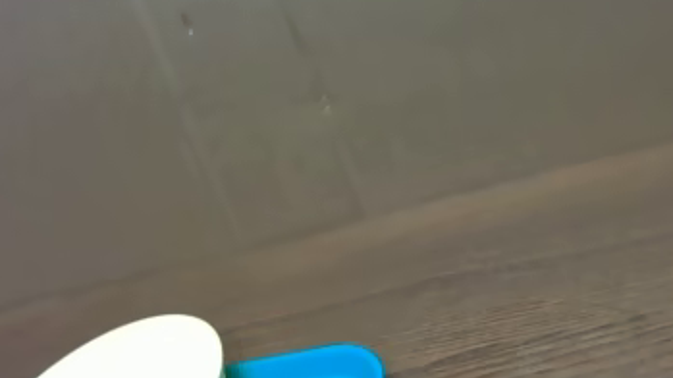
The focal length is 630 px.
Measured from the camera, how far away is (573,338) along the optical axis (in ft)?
1.20

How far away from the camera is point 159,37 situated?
630mm

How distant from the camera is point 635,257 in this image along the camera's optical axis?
0.41 m

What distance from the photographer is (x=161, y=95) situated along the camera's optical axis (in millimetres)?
653

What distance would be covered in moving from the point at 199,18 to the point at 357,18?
0.15m

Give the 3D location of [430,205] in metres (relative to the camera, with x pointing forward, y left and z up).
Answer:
(0.620, -0.096, -0.017)

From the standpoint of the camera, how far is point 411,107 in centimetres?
59.7

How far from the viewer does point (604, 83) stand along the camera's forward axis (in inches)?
21.48

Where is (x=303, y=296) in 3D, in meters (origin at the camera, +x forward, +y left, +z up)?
(0.548, 0.026, -0.093)

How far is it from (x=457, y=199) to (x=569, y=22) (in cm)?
19.4

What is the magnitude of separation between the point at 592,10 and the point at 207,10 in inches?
13.75

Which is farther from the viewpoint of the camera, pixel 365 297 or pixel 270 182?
pixel 270 182

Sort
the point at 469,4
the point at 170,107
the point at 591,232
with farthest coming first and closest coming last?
1. the point at 170,107
2. the point at 469,4
3. the point at 591,232

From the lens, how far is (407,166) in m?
0.62

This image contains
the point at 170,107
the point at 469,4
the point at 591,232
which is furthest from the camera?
the point at 170,107

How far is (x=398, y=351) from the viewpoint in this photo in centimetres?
42.3

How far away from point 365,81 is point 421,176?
107 millimetres

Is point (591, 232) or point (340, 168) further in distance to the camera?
point (340, 168)

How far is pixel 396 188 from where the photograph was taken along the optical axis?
632 millimetres

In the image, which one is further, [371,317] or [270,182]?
[270,182]

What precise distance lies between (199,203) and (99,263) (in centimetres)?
15.6

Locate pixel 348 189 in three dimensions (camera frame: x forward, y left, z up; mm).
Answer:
(646, -14, -2)

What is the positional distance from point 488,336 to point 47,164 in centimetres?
52.9
